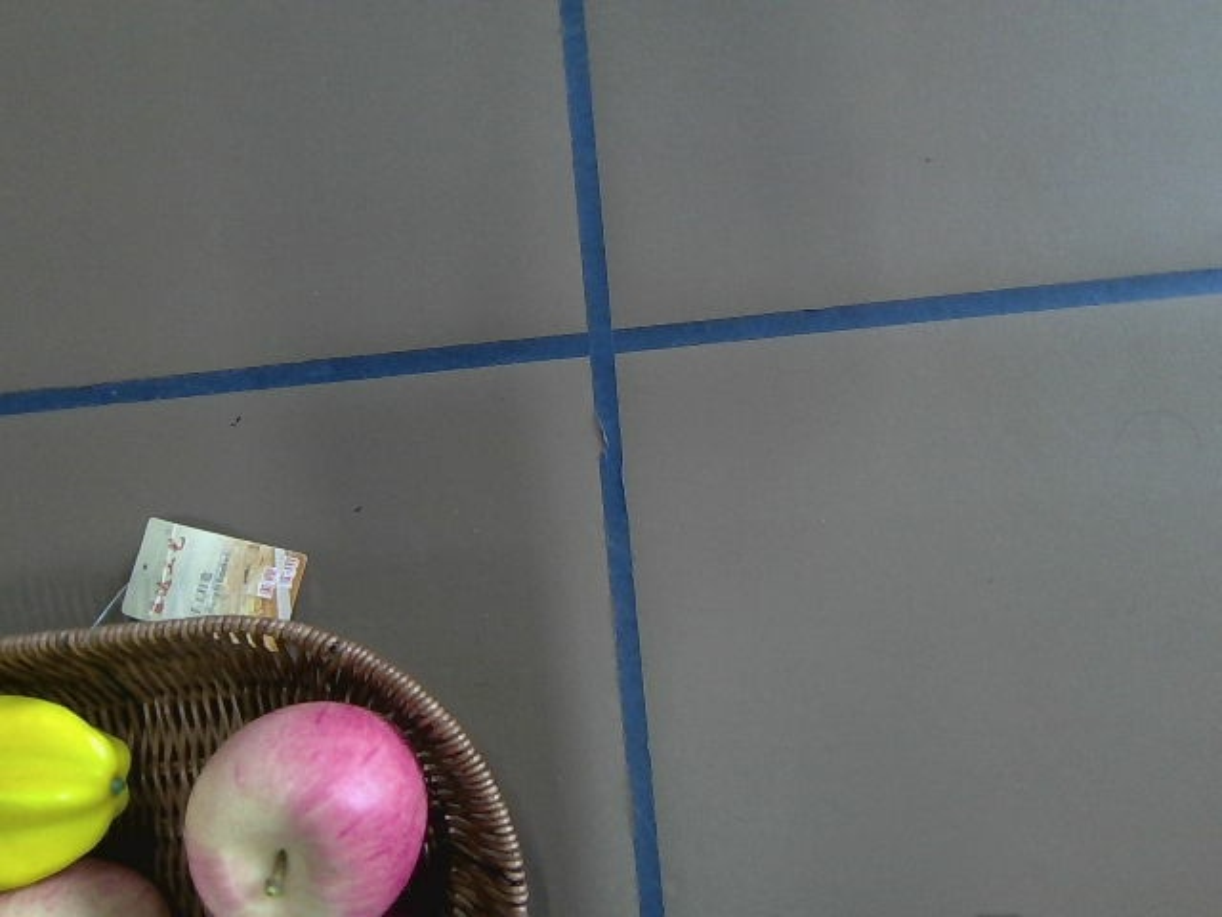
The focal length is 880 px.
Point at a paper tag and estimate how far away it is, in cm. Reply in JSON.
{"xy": [214, 572], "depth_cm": 37.1}
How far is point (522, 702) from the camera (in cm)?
37.3
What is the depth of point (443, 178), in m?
0.373
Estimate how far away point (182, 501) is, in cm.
38.1
